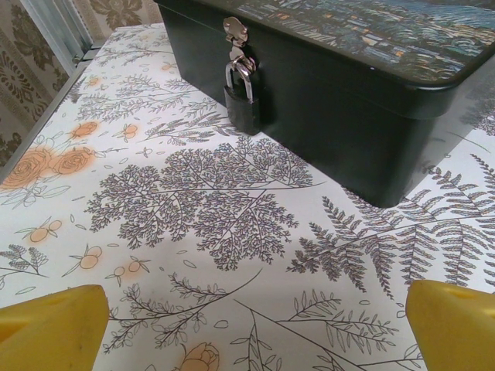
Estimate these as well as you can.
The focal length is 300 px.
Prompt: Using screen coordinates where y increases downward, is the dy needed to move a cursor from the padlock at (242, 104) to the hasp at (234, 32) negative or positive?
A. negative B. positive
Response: A

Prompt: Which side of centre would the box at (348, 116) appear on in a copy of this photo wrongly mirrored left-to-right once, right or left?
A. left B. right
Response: A

